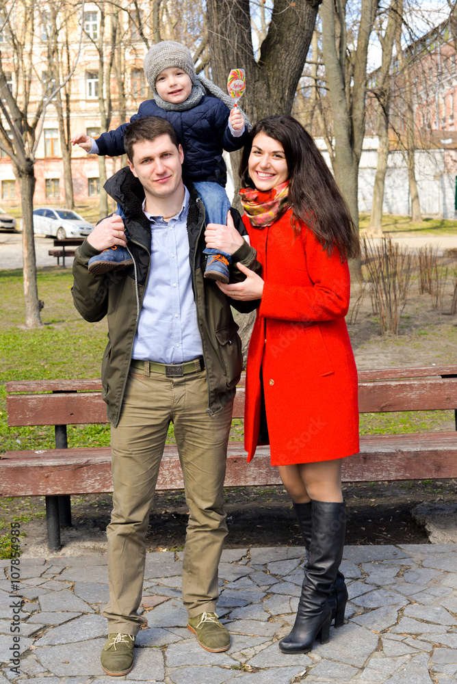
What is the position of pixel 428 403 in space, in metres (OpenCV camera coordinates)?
(1.23, 0.38, 4.57)

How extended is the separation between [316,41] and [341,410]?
23.2 meters

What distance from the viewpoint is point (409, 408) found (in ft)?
15.0

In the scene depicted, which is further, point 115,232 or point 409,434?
point 409,434

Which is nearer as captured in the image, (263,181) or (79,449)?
(263,181)

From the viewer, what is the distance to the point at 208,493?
3.05 metres

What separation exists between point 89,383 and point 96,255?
76.0 inches

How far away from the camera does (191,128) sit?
308 centimetres

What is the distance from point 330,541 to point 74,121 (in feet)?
153

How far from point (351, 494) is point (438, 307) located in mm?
7319

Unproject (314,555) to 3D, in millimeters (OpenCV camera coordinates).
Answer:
(343, 850, 2969)

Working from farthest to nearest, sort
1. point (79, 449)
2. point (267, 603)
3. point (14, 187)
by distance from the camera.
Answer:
1. point (14, 187)
2. point (79, 449)
3. point (267, 603)

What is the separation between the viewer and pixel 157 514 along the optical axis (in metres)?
4.71

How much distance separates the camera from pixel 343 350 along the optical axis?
2959mm

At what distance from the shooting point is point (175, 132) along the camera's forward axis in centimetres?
292

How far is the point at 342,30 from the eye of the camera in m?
14.1

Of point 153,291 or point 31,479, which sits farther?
point 31,479

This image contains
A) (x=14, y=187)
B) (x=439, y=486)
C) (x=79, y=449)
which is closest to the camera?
(x=79, y=449)

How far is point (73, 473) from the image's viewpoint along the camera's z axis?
3.82 m

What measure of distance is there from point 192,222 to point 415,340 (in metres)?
7.22

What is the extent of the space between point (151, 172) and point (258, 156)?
42 cm

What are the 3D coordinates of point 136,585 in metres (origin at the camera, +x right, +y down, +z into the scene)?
(-0.37, 0.97, 2.97)

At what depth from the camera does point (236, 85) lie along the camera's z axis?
3059mm
